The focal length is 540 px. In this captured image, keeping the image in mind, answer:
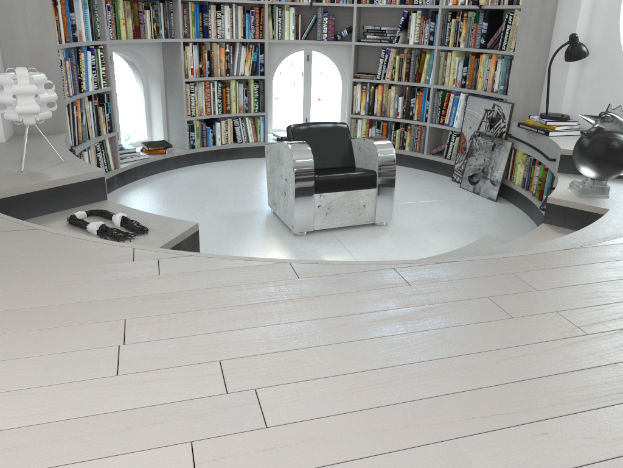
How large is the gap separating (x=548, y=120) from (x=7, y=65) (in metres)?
3.97

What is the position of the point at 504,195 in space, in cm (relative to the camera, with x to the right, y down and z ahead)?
(177, -21, 496)

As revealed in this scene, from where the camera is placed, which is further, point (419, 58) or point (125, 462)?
point (419, 58)

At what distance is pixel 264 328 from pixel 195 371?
25 centimetres

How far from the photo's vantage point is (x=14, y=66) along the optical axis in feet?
11.9

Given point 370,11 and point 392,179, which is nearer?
point 392,179

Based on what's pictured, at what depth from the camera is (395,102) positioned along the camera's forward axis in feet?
19.1

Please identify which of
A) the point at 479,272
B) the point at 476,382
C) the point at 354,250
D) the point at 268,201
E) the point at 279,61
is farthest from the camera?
the point at 279,61

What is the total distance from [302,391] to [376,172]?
2946 millimetres

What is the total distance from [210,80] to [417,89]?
2.17 metres

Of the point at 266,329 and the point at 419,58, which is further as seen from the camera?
the point at 419,58

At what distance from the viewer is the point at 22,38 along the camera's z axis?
11.7 ft

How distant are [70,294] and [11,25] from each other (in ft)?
8.87

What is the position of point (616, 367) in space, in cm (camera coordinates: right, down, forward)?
(78, 38, 138)

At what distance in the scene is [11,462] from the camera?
1032 millimetres

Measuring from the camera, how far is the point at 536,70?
4.77 metres

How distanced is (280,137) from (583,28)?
3.18 m

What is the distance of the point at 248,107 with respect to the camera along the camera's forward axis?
5936mm

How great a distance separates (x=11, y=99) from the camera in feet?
8.96

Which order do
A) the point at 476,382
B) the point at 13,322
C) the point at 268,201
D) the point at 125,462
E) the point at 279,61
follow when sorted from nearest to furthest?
1. the point at 125,462
2. the point at 476,382
3. the point at 13,322
4. the point at 268,201
5. the point at 279,61

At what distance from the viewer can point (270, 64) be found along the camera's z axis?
243 inches

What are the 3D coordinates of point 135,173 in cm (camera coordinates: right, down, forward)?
(-168, -42, 514)

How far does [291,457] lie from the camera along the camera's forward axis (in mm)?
1064
